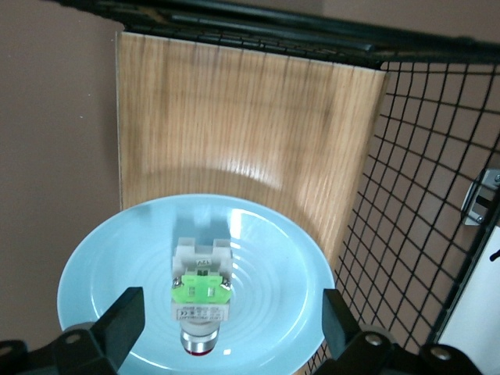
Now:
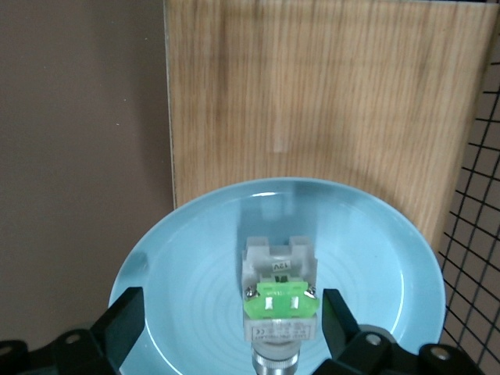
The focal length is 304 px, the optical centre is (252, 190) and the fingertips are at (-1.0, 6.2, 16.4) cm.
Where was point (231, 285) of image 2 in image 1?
[166, 274]
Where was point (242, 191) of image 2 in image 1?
[177, 201]
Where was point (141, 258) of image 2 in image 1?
[90, 247]
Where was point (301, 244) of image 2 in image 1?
[221, 247]
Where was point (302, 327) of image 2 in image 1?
[217, 311]
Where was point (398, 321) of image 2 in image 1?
[304, 310]
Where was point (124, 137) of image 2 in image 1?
[87, 129]
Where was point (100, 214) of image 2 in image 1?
[61, 197]
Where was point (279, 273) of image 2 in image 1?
[201, 267]
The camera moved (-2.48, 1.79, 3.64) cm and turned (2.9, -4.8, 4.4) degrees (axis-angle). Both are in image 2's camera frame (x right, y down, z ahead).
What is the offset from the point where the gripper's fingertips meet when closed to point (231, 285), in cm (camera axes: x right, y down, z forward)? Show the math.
Match in image 1: (166, 274)
Lens distortion: small
Without the rotation = (166, 274) rotated by (-2.9, 4.8, -4.4) degrees = (199, 294)
Parallax in x = 199 - 231 = -32 px
Pixels from centre = 199 - 252 = -53 px
Depth = (focal length * move right - pixels from centre * move ahead) / parallax = (304 * (-2.48) - (-53) * 3.64) / (-32) = (-753.92 - (-192.92)) / (-32) = -561 / (-32) = 17.5 cm
Right of the camera = (x - centre x) * depth / focal length = (231 - 252) * 17.5 / 304 = -1.2 cm
Down from the camera = (y - centre y) * depth / focal length = (285 - 190) * 17.5 / 304 = 5.5 cm
Offset = (right, down, depth) - fingertips = (-1.2, 5.5, 17.5) - (-1.0, 6.2, 16.4) = (-0.2, -0.7, 1.1) cm
Between the fingers? maybe
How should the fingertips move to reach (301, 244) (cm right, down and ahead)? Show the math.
Match in image 1: (221, 247)
Lens distortion: small
Without the rotation = (221, 247) rotated by (-2.9, 4.8, -4.4) degrees = (251, 264)
Parallax in x = 251 - 301 = -50 px
Pixels from centre = 251 - 252 = -1 px
Depth = (focal length * move right - pixels from centre * move ahead) / parallax = (304 * (-2.48) - (-1) * 3.64) / (-50) = (-753.92 - (-3.64)) / (-50) = -750.28 / (-50) = 15.0 cm
Right of the camera = (x - centre x) * depth / focal length = (301 - 252) * 15.0 / 304 = 2.4 cm
Down from the camera = (y - centre y) * depth / focal length = (244 - 190) * 15.0 / 304 = 2.7 cm
Offset = (right, down, depth) - fingertips = (2.4, 2.7, 15.0) - (-1.0, 6.2, 16.4) = (3.4, -3.5, -1.4) cm
Between the fingers? no
